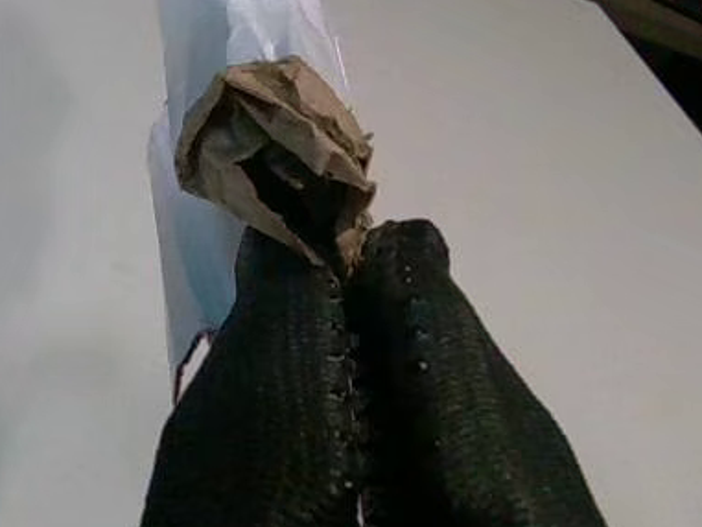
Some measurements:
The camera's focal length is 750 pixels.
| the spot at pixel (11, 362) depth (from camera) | 201 millimeters |
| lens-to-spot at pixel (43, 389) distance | 200 millimeters |
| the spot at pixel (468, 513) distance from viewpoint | 62 millimeters |
